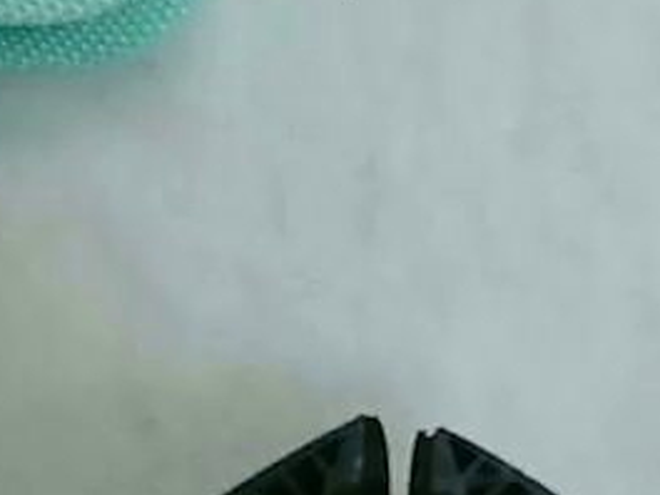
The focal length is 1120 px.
> Estimate the real-world distance between the surface at <526, 374> and the surface at <641, 118>.
1. 0.041 m
2. 0.022 m
3. 0.076 m
1
> Does the gap between the lens and the surface at <349, 118> exceed 0.1 m?
1. No
2. Yes
2
> Is the surface at <641, 118> more than 0.4 m from where the picture was taken?
1. Yes
2. No
2
> Looking at this photo, what's the depth of the surface at <526, 374>?
1. 0.158 m
2. 0.077 m
1
> From where this photo was taken, how far away is the surface at <509, 279>?
1. 0.280 m
2. 0.160 m
3. 0.092 m
2
> How far does the surface at <357, 488> lie from the point of view of this shot?
1. 0.057 m
2. 0.124 m
2
